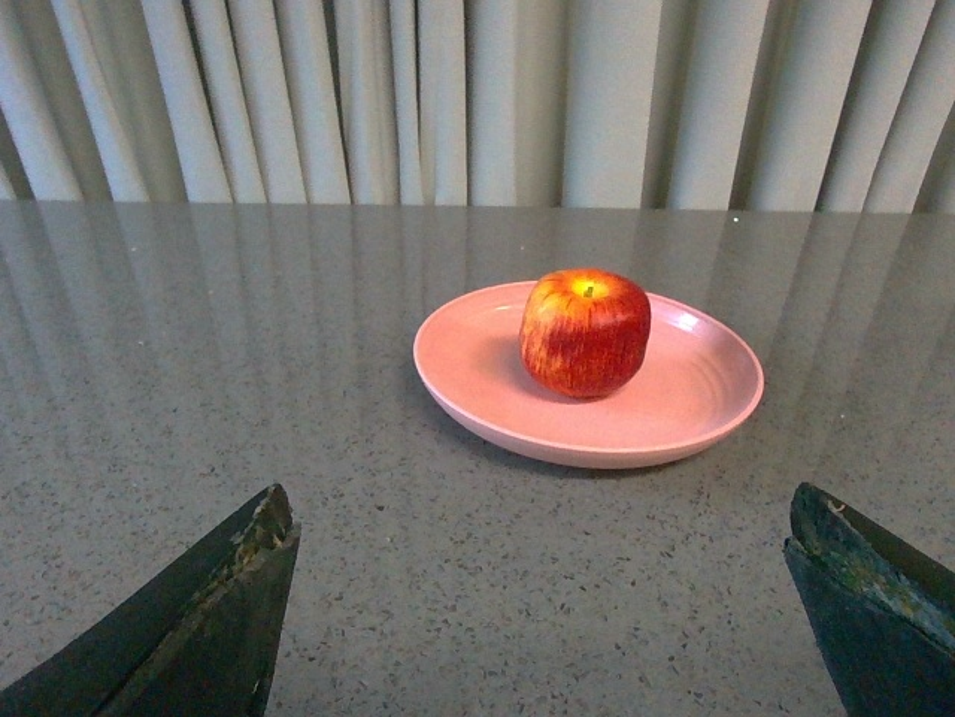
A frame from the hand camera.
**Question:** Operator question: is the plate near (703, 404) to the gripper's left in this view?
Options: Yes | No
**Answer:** No

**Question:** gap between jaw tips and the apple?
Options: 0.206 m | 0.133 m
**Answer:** 0.206 m

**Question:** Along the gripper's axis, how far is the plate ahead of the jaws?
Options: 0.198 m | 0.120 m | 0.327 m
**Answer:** 0.198 m

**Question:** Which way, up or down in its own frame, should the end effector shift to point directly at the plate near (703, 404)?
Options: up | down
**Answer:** down

